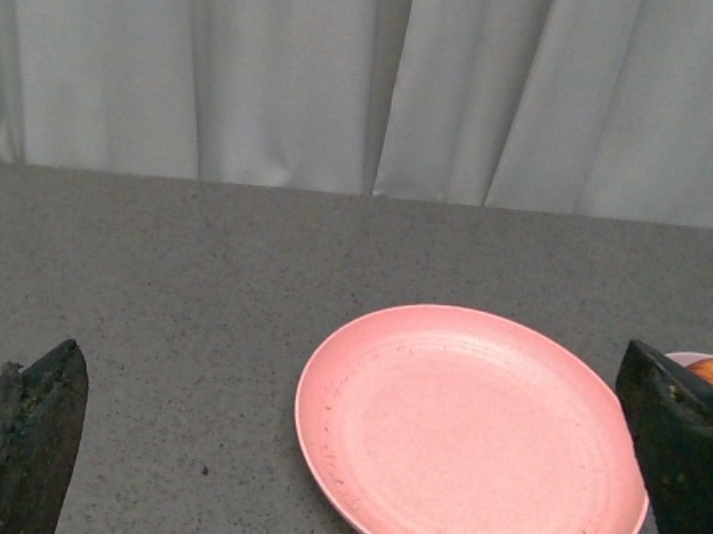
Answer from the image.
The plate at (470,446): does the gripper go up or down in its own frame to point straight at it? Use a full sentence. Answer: To aim directly at the plate at (470,446), the end effector must shift, in its own frame, down.
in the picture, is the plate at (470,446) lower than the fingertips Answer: Yes.
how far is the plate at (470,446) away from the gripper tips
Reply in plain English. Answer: Straight-line range from the fingertips to the plate at (470,446): 36.6 centimeters.
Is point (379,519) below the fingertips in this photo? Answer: Yes.
